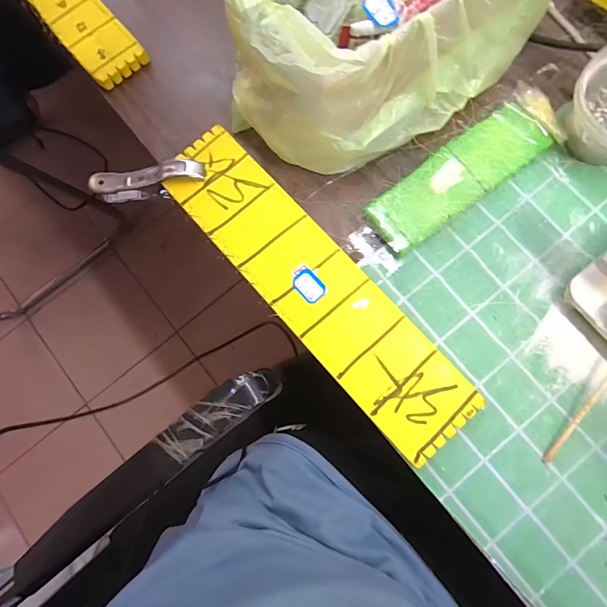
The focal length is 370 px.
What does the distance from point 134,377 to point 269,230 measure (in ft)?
2.774

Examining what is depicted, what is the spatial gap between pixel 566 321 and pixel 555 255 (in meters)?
0.061

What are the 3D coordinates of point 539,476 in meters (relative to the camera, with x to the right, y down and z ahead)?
(0.191, 0.140, 0.301)

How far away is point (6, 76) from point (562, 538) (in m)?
0.989

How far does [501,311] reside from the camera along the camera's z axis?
0.327m

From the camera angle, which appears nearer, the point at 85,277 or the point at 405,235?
the point at 405,235

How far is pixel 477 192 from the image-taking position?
1.103 ft

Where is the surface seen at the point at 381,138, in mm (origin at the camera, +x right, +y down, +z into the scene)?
(67, -142, 320)

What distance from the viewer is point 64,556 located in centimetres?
33.7

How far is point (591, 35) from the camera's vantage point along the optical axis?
37.6 cm

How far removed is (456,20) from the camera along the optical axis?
28.3cm

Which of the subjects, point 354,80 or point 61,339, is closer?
point 354,80

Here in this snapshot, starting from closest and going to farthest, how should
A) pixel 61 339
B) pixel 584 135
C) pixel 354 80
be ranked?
pixel 354 80 → pixel 584 135 → pixel 61 339

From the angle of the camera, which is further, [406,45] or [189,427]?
[189,427]

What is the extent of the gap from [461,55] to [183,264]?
0.865 metres

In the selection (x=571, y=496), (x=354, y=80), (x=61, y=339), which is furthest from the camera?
(x=61, y=339)

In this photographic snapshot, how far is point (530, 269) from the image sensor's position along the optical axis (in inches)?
13.14

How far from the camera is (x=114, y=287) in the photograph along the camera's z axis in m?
1.057

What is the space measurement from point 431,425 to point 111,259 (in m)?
1.032

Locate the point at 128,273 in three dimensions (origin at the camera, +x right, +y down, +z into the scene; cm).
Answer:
(-50.1, -8.7, 106.2)

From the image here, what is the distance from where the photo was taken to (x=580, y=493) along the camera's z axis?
296 millimetres

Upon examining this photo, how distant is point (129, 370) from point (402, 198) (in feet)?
3.049

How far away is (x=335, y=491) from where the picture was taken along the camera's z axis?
1.248 feet
